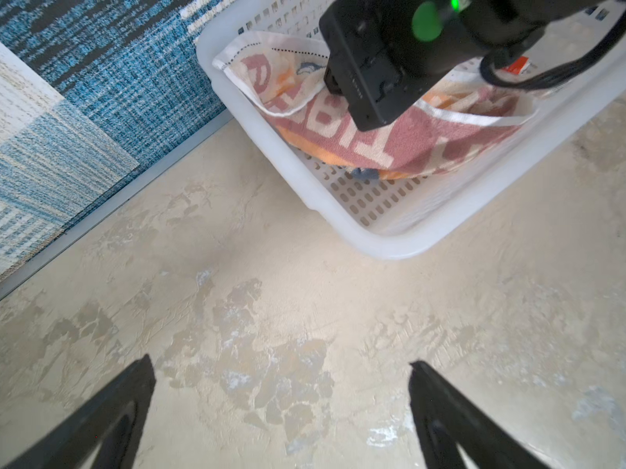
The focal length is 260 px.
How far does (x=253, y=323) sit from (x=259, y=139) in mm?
165

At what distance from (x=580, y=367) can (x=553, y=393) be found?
3.0 cm

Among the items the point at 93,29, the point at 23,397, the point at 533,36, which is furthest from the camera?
the point at 23,397

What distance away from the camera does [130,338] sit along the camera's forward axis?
261mm

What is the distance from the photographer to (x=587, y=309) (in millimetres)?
251

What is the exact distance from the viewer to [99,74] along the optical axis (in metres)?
0.243

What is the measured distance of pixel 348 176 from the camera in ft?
0.964

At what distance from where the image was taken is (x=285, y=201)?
0.968ft

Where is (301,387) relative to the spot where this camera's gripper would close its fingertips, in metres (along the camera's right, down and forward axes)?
(0.000, 0.080, 0.147)

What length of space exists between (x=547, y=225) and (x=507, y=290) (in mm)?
73

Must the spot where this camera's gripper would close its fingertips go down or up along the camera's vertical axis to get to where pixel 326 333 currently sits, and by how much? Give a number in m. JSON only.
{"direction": "down", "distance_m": 0.038}

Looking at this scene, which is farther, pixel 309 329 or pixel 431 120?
pixel 309 329

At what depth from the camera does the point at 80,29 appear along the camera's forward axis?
211 mm

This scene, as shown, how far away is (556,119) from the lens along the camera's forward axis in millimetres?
193

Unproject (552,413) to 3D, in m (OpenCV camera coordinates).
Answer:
(0.182, 0.129, 0.231)

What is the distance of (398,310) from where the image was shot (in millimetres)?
256

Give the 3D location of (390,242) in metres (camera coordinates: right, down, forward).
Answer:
(0.047, 0.004, 0.171)

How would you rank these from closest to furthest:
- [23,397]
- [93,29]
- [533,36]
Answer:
1. [533,36]
2. [93,29]
3. [23,397]

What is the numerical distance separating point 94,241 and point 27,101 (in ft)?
0.495

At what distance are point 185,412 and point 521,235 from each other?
1.152 feet

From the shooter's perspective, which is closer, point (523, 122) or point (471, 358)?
point (523, 122)

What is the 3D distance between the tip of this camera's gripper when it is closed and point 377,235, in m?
0.106

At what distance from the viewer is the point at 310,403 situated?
9.34 inches

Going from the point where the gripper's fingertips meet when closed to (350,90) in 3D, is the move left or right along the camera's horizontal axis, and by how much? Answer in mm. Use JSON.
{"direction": "right", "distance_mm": 34}

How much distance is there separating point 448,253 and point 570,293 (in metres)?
0.096

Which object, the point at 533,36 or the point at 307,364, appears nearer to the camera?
the point at 533,36

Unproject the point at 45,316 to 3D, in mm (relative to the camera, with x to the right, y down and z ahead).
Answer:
(-312, 90, 273)
